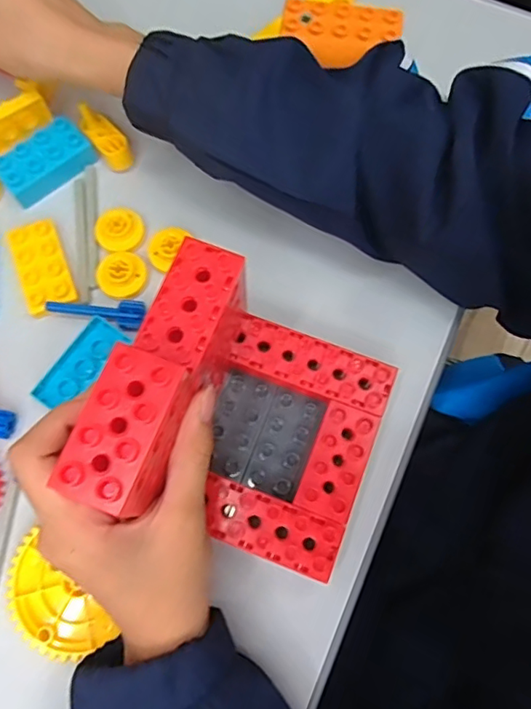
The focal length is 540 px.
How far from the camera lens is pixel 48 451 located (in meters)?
0.22

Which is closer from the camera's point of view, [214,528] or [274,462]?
[214,528]

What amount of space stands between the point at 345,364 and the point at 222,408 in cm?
7.8

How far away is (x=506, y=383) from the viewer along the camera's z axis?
1.468 ft

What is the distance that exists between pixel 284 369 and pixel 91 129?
22.8 centimetres

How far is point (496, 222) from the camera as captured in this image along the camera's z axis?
0.910 ft

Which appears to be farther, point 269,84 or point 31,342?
point 31,342

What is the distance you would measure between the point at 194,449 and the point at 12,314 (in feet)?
0.61

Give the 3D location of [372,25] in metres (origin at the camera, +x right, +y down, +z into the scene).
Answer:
(0.069, -0.213, 0.353)

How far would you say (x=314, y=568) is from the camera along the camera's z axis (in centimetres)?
28.5

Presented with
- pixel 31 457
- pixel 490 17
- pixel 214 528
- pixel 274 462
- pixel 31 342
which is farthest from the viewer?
pixel 490 17

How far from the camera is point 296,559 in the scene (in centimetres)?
28.9

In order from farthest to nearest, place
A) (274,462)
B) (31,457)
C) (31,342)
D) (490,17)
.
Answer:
(490,17) → (31,342) → (274,462) → (31,457)

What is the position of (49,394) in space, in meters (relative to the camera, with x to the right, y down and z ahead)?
(-0.131, 0.024, 0.331)

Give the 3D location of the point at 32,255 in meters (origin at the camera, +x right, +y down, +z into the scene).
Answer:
(-0.154, -0.066, 0.360)

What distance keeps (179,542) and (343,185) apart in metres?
0.20

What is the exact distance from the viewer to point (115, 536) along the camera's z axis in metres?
0.23

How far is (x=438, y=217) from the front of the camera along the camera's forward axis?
0.29 metres

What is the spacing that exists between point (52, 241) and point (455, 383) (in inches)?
13.50

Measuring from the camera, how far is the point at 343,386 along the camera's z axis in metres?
0.32

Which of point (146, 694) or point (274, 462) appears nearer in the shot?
point (146, 694)

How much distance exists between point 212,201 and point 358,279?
116mm

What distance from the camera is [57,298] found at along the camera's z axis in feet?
1.15
